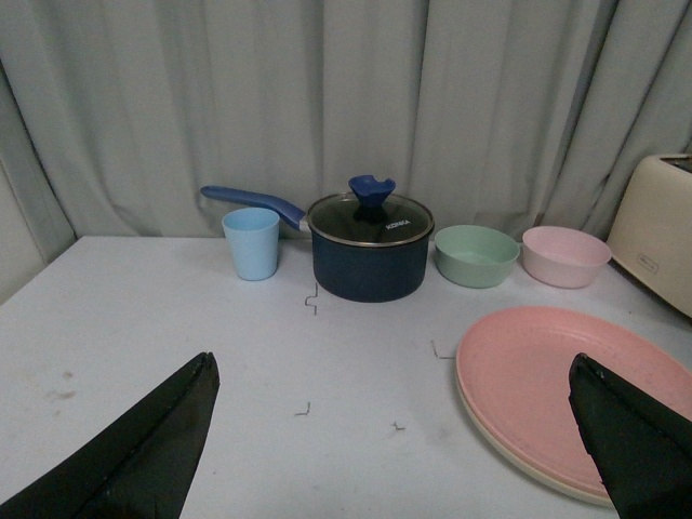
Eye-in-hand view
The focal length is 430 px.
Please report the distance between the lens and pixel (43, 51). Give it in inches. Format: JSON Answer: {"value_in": 20.6}
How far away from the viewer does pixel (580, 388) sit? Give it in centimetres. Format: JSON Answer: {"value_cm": 9.6}
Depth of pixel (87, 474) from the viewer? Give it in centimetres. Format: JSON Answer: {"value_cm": 6.4}
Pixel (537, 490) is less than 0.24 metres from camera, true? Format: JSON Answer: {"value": false}
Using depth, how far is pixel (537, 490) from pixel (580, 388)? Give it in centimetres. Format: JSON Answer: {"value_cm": 30.2}
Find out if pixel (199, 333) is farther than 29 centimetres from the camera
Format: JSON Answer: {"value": true}
